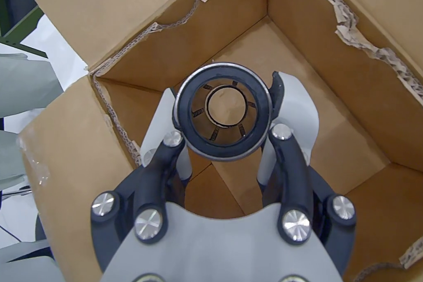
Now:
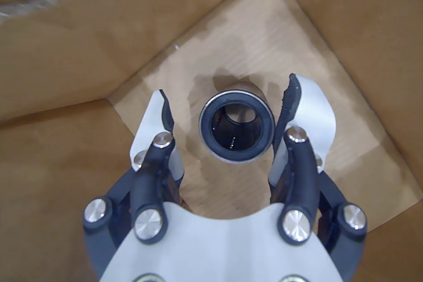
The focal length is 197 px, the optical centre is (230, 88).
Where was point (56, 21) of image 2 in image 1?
[173, 34]
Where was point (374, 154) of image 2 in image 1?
[343, 127]
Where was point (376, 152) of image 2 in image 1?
[344, 125]
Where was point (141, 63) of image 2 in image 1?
[191, 69]
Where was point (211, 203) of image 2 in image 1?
[230, 165]
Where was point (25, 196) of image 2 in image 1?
[138, 117]
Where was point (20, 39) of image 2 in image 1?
[160, 38]
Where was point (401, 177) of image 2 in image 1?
[367, 146]
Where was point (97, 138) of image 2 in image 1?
hidden
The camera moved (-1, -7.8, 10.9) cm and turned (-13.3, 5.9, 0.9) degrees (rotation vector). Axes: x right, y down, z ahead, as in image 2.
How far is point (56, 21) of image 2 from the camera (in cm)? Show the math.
Match in image 1: (173, 34)
Lens distortion: too large to triangulate
Depth by eye ~ 8.2 cm
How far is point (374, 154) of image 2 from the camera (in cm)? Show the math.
Match in image 1: (343, 127)
Lens distortion: too large to triangulate
Depth by eye ~ 18.6 cm
